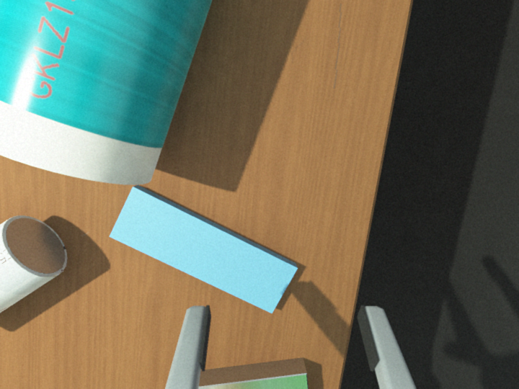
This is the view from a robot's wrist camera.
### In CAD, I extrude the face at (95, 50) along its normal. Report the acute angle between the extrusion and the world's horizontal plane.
64 deg

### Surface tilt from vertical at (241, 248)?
90 deg

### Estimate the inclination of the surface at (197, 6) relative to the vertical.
14 deg

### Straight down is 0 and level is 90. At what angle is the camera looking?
10 deg

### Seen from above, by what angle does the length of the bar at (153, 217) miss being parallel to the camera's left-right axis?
28 deg

